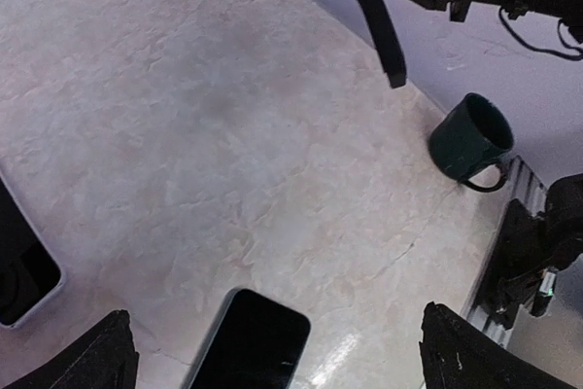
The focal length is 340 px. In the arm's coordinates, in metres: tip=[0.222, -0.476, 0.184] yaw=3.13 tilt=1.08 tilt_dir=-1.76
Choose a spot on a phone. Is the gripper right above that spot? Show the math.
Phone: at (256, 349)
Where the gripper would land: (209, 350)
Gap right in the picture ~ 0.035 m
Gap up in the picture ~ 0.002 m
Picture right, in the arm's axes = (cos(yaw), sin(yaw)) = (cos(3.13), sin(3.13)) = (-1.000, 0.012)
Picture up, in the arm's axes = (-sin(yaw), cos(yaw)) = (-0.012, -1.000)
Move = gap right * picture right + gap up * picture up = 0.035 * (-1.000, 0.012) + 0.002 * (-0.012, -1.000) = (-0.035, -0.002) m
Goal = tip + move = (0.222, -0.476) + (-0.035, -0.002) = (0.187, -0.478) m
Length of the move = sqrt((-0.035)**2 + (-0.002)**2) = 0.035 m
Lined up (within 0.02 m)? 0.035 >= 0.02, so no
